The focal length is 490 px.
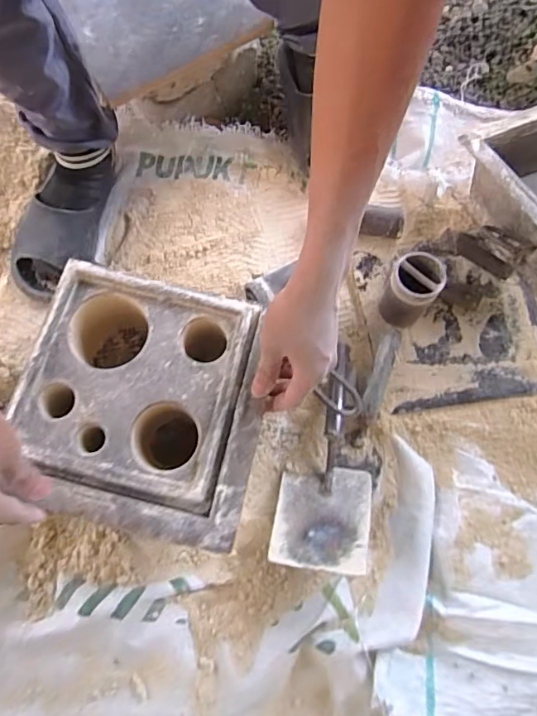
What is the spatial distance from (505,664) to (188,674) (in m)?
0.353

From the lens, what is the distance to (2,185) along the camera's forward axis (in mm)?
702

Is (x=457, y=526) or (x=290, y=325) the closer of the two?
(x=290, y=325)

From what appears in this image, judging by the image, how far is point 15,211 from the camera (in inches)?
27.30

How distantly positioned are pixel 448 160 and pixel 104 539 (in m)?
0.725

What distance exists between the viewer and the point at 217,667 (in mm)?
589

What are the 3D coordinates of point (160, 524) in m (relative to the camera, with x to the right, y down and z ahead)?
(-0.090, 0.135, 0.412)

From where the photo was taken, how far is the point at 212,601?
0.599 meters

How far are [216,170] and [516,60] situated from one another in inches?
20.71

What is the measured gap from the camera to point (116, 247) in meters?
0.707

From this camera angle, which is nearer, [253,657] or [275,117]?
[253,657]

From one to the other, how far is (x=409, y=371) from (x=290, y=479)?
211 mm

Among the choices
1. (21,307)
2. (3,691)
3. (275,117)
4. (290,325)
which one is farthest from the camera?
(275,117)

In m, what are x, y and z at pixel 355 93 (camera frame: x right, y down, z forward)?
(0.051, -0.158, 0.279)

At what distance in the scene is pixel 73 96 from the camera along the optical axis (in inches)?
21.96

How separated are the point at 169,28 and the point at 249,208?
10.30 inches

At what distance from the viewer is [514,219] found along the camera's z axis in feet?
2.137

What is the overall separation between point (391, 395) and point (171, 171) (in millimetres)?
470

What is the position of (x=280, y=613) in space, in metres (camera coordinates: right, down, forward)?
(0.013, 0.295, 0.603)

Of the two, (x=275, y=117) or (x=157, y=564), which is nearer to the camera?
(x=157, y=564)

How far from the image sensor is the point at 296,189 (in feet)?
2.399

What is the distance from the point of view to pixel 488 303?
2.222 ft

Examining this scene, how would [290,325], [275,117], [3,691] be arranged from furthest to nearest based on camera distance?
[275,117] > [3,691] > [290,325]
